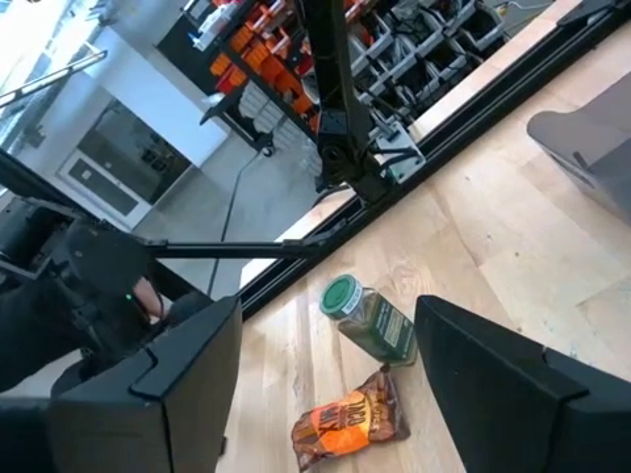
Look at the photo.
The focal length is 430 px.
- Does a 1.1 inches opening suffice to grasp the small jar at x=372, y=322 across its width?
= no
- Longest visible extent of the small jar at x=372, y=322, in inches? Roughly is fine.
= 4
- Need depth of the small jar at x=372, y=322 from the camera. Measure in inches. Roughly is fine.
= 16
